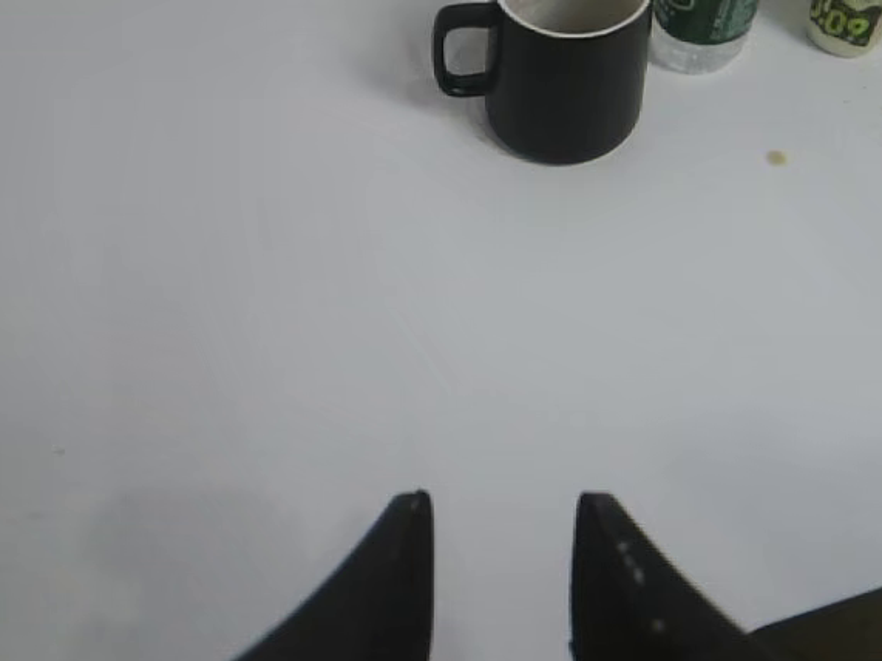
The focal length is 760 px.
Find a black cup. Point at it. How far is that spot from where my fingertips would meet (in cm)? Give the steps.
Where the fingertips would meet: pixel (502, 569), depth ≈ 12.0 cm
Black cup: pixel (555, 70), depth ≈ 37.8 cm
Ahead = object depth - fingertip depth = 37.8 - 12.0 = 25.8 cm
Right of the fingertips ≈ 3.2 cm
Down from the fingertips ≈ -17.1 cm
Distance = √(ahead² + right² + down²) = √(25.8² + 3.2² + (-17.1)²) = 31.1 cm
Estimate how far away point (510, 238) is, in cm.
40.4
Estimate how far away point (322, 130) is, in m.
0.446
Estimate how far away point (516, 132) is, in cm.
42.1
